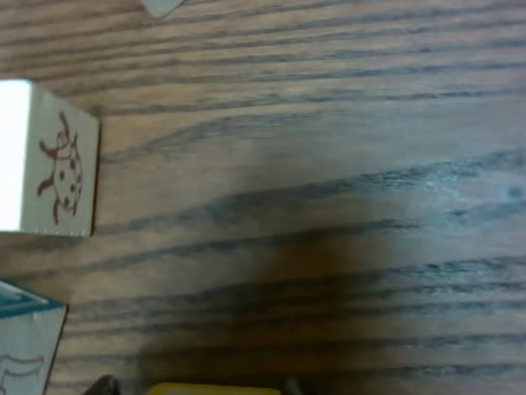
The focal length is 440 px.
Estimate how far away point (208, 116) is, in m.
0.106
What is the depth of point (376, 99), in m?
0.096
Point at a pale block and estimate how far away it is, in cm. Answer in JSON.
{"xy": [6, 140], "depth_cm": 8.6}
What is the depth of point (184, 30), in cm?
10.9
